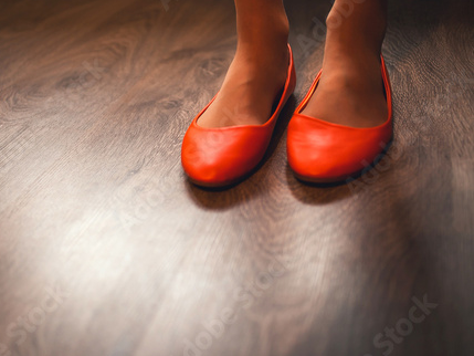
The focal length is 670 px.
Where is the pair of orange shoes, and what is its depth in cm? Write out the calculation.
Position in the image: (303, 145)
Edge pixels: (181, 156), (391, 132)
Size in pixels = √((391 − 181)² + (156 − 132)²) = 211 px
Physical size ≈ 19.1 cm
Distance from the camera = focal length × physical size ÷ size in pixels = 670 × 19.1 ÷ 211 = 60.6 cm
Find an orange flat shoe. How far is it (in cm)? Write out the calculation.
Position in the image: (230, 145)
Edge pixels: (189, 178), (295, 84)
Size in pixels = √((295 − 189)² + (178 − 84)²) = 142 px
Physical size ≈ 12.9 cm
Distance from the camera = focal length × physical size ÷ size in pixels = 670 × 12.9 ÷ 142 = 60.9 cm
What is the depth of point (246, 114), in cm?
64.0
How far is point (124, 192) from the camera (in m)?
0.62
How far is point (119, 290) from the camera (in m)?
0.54
